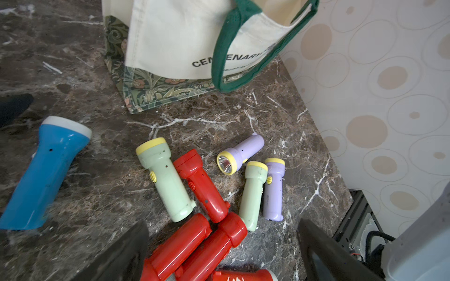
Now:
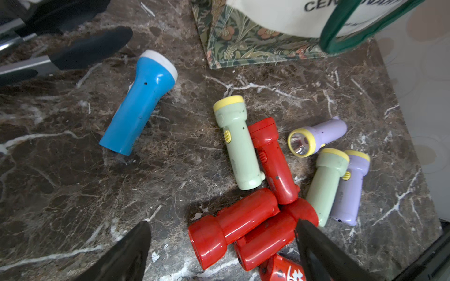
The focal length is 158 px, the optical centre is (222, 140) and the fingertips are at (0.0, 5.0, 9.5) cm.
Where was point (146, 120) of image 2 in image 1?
[59, 184]
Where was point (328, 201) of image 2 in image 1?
[255, 207]
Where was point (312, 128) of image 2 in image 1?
[233, 149]
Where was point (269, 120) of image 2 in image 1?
[192, 152]
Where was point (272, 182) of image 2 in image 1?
[203, 206]
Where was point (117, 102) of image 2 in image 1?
[21, 171]
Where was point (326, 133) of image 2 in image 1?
[245, 150]
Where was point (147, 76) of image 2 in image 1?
[51, 143]
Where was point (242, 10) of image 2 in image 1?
[144, 68]
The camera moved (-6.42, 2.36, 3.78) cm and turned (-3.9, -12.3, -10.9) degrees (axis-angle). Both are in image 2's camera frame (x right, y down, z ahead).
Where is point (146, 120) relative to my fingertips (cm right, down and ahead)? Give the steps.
Match in image 1: (59, 184)
Lens distortion: small
Without the rotation = (59, 184) rotated by (3.9, 12.3, 10.9) degrees = (115, 143)
Shift in x = 115 - 146 = -31 px
Pixels from centre = 115 - 222 = -107 px
Depth = (focal length · move right - pixels from centre · move ahead) / shift = (158 · (-6.42) - (-107) · 3.78) / (-31) = (-1014.36 - (-404.46)) / (-31) = -609.9 / (-31) = 19.7 cm
Right of the camera ≈ -9.6 cm
Down from the camera ≈ -2.3 cm
From the fingertips = (right, down, depth) - fingertips = (-9.6, -2.3, 19.7) - (0.0, 5.0, 9.5) = (-9.6, -7.3, 10.2) cm
If I closed now, would that point be between the fingertips? no
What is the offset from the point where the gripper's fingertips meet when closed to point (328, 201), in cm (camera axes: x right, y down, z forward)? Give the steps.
Match in image 1: (255, 207)
Lens distortion: small
Without the rotation = (255, 207) rotated by (3.9, 12.3, 10.9) degrees = (278, 207)
Shift in x = 278 - 328 = -50 px
Pixels from centre = 278 - 222 = 56 px
Depth = (focal length · move right - pixels from centre · move ahead) / shift = (158 · (-6.42) - 56 · 3.78) / (-50) = (-1014.36 - 211.68) / (-50) = -1226.04 / (-50) = 24.5 cm
Right of the camera ≈ 16.5 cm
Down from the camera ≈ 8.9 cm
From the fingertips = (right, down, depth) - fingertips = (16.5, 8.9, 24.5) - (0.0, 5.0, 9.5) = (16.5, 3.9, 15.0) cm
If I closed now, would that point be between the fingertips? no
